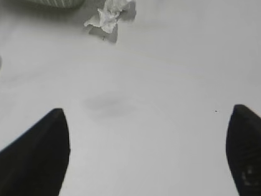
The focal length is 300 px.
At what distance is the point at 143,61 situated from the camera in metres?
0.409

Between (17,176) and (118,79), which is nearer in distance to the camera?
(17,176)

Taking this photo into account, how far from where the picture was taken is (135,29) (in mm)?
445

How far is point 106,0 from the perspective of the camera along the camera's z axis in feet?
1.496

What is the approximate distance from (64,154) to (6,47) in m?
0.360

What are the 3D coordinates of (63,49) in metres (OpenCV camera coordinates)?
(-0.092, -0.068, 0.429)

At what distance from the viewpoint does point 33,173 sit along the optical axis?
0.093m

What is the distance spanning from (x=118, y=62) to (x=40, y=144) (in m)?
0.320

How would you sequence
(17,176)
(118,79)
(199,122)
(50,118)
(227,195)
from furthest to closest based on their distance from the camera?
(118,79), (199,122), (227,195), (50,118), (17,176)

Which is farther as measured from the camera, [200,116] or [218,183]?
[200,116]

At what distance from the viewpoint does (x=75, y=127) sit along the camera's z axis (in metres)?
0.359

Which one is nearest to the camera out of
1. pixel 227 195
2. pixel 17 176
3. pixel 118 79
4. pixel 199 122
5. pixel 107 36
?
pixel 17 176

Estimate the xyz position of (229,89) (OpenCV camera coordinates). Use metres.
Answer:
(0.125, -0.010, 0.378)

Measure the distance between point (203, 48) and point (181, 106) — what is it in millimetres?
104

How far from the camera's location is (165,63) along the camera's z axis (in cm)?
40.6

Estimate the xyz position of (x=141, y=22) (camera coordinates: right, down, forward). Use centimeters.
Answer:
(1.7, -11.3, 45.3)

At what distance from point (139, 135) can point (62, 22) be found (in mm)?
223

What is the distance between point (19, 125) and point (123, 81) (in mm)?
131

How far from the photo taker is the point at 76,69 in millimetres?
407

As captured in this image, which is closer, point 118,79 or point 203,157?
point 203,157

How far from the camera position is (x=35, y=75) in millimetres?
404

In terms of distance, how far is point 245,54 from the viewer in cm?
40.9

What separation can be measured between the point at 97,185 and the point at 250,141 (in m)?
0.246
